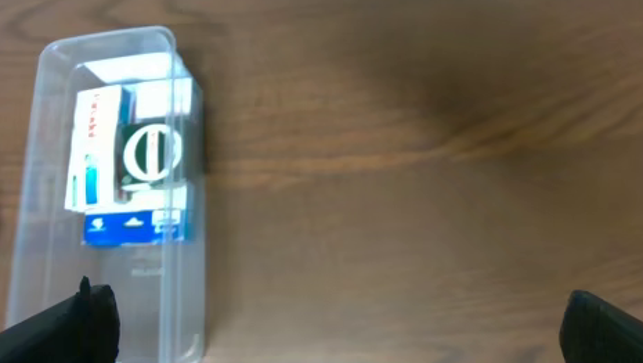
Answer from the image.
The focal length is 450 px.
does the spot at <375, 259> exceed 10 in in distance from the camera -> yes
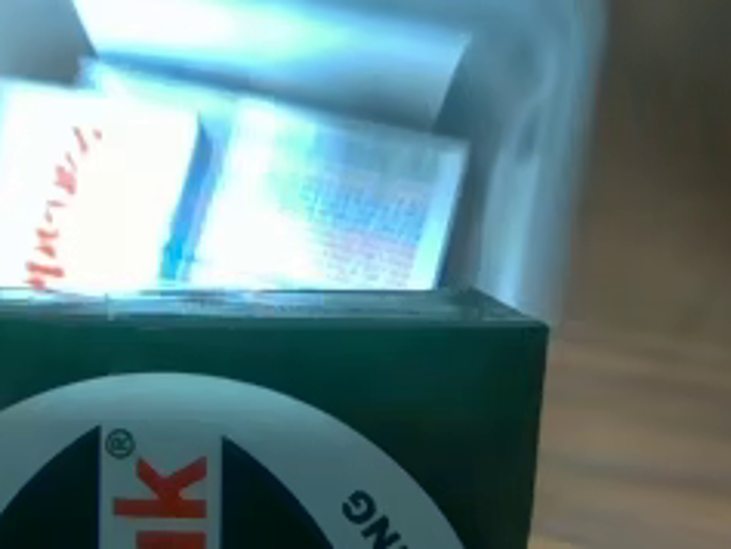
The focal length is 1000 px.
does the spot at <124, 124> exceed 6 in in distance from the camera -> yes
